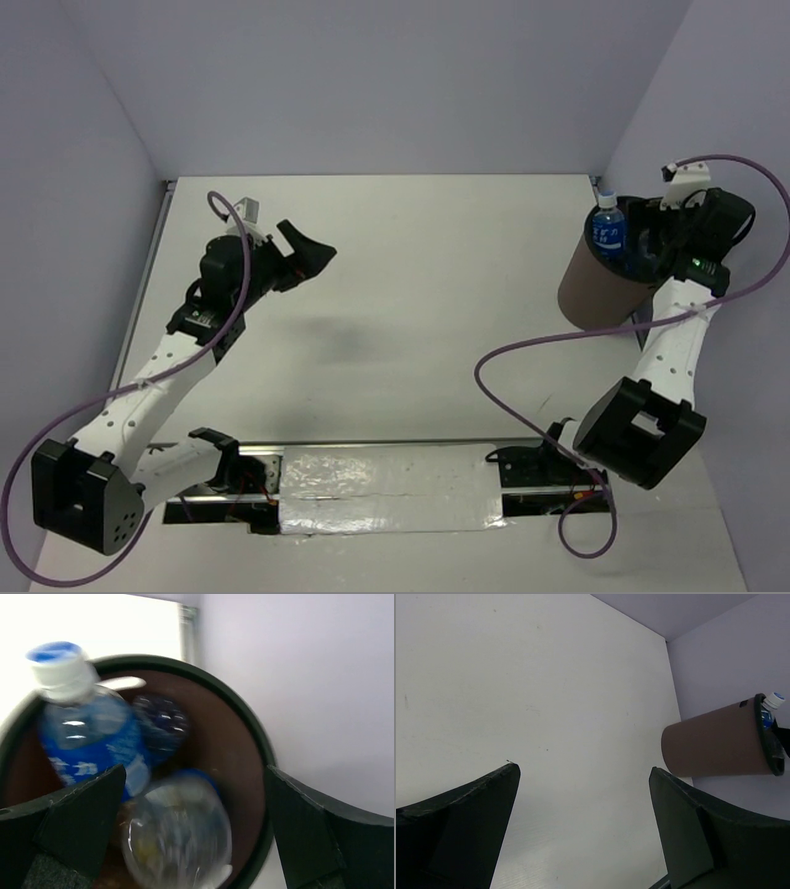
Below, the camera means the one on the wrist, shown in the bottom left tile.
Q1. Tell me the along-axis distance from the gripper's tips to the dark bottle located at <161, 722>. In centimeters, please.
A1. 7.1 cm

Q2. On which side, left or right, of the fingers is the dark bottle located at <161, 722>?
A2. Left

